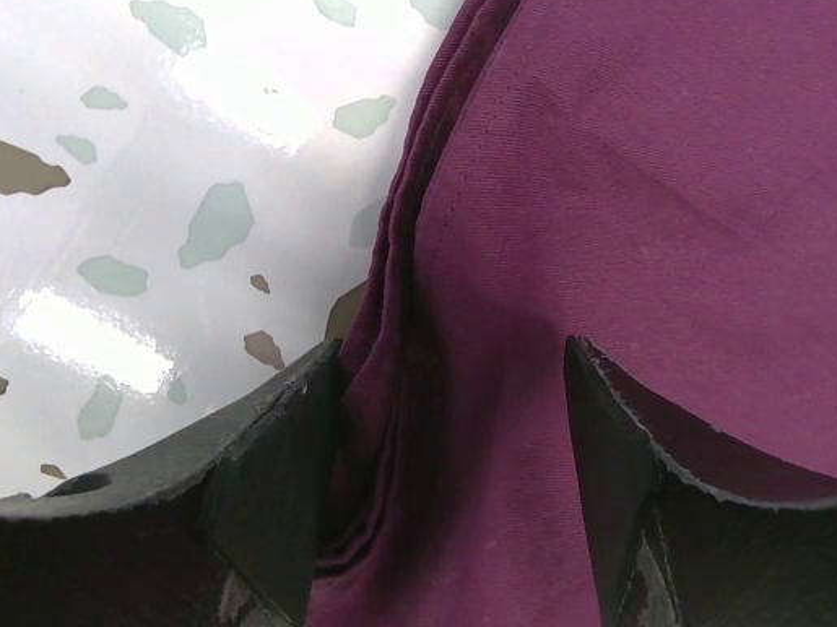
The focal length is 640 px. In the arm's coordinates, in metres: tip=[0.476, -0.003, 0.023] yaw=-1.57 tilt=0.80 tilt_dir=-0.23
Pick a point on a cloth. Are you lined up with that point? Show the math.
Cloth: pixel (702, 147)
Spot straight below the gripper: (456, 346)
Error right in the picture ≈ 0.064 m
Error up in the picture ≈ 0.048 m
Picture right, in the arm's axes = (cos(yaw), sin(yaw)) = (cos(-1.57), sin(-1.57)) = (0.001, -1.000)
Picture up, in the arm's axes = (-sin(yaw), cos(yaw)) = (1.000, 0.001)
Move = error right * picture right + error up * picture up = 0.064 * (0.001, -1.000) + 0.048 * (1.000, 0.001) = (0.048, -0.064) m
Goal = tip + move = (0.476, -0.003) + (0.048, -0.064) = (0.524, -0.067) m
Length of the move = sqrt(0.048^2 + (-0.064)^2) = 0.080 m
Lined up (within 0.02 m)? 0.080 >= 0.02, so no
